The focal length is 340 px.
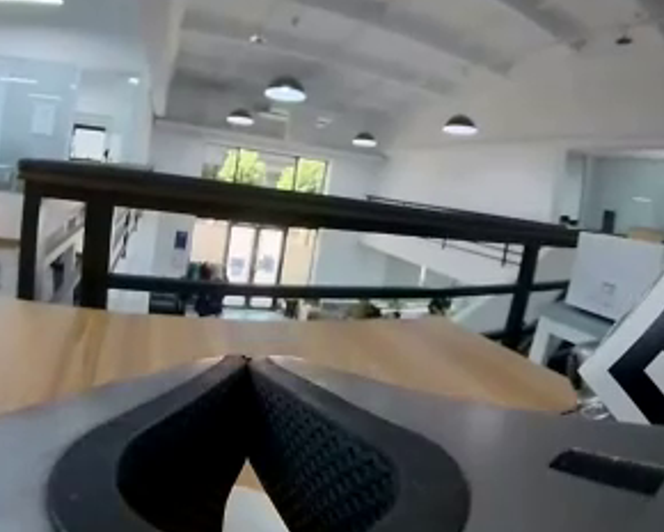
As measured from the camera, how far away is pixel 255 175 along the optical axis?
575.8cm

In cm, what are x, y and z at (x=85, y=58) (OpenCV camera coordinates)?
(-341.5, -289.8, 347.8)

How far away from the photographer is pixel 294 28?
454.5 centimetres

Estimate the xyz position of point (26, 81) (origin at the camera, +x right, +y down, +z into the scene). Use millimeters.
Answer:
(-4049, -2381, 3008)

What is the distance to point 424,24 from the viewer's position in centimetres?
438.1

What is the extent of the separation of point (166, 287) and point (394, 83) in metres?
6.367

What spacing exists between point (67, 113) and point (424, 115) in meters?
6.233

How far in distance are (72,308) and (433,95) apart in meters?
6.960

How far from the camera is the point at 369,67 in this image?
5.333 m

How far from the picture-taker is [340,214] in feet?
2.638

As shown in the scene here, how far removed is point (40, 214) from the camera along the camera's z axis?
0.529 metres

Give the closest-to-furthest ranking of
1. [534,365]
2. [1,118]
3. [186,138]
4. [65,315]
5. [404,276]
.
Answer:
1. [65,315]
2. [534,365]
3. [1,118]
4. [186,138]
5. [404,276]

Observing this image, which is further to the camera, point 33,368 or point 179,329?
point 179,329

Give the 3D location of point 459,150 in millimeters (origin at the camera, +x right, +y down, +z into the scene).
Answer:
(2365, -1990, 6126)

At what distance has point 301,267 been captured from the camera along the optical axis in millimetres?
6366

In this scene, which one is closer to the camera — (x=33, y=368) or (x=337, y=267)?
(x=33, y=368)

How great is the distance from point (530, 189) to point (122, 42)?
6.695m

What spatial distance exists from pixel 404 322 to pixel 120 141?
504.6cm

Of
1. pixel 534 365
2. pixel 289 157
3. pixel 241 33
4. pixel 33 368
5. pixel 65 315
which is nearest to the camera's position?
pixel 33 368

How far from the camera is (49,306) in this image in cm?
49.8

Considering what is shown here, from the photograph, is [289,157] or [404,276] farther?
[404,276]

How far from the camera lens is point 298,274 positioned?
20.904ft

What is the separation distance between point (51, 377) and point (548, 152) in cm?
641.0
